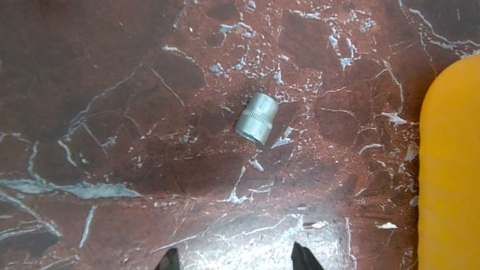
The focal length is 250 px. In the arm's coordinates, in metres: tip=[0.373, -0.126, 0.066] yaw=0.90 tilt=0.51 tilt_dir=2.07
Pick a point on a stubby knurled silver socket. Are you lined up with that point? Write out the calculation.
Stubby knurled silver socket: pixel (253, 126)
Spot straight below the gripper: (219, 212)
Error right in the picture ≈ 0.016 m
Error up in the picture ≈ 0.047 m
Picture right, in the arm's axes = (cos(yaw), sin(yaw)) = (cos(0.90), sin(0.90)) = (0.622, 0.783)
Picture up, in the arm's axes = (-sin(yaw), cos(yaw)) = (-0.783, 0.622)
Move = error right × picture right + error up × picture up = 0.016 × (0.622, 0.783) + 0.047 × (-0.783, 0.622) = (-0.027, 0.042) m
Goal = tip + move = (0.373, -0.126) + (-0.027, 0.042) = (0.346, -0.084) m
Length of the move = √((-0.027)² + 0.042²) = 0.050 m
Lined up (within 0.02 m)? 0.050 ≥ 0.02, so no
